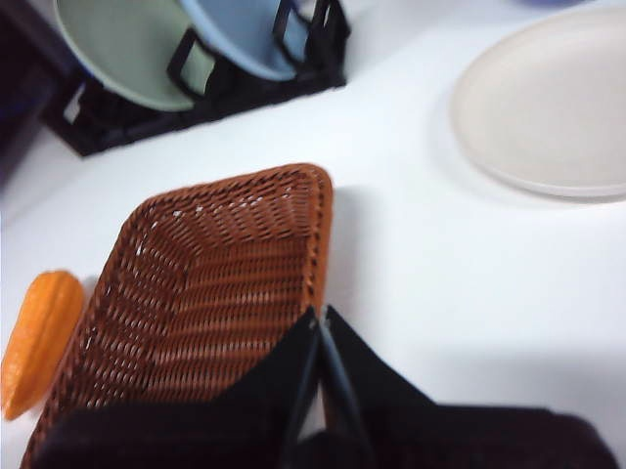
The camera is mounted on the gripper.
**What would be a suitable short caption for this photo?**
A gripper reaches over the edge of an empty brown basket on a white surface.

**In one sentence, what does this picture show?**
It shows a close view from a gripper of a white surface with a brown basket, an orange object, a pale plate and a black rack of dishes.

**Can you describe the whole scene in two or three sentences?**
An empty brown woven-look basket sits on a white surface, with dark gripper fingers at its near right edge and an orange, elongated object to its left. Behind it, a black rack holds a pale green dish and a light blue one. A pale off-white plate lies at the upper right.

**How far do I shift left or right to line up with the white plate near <549, 103>? Answer in a sentence.**
Measured left/right from the fingertips, the white plate near <549, 103> sits 18.8 cm to the right.

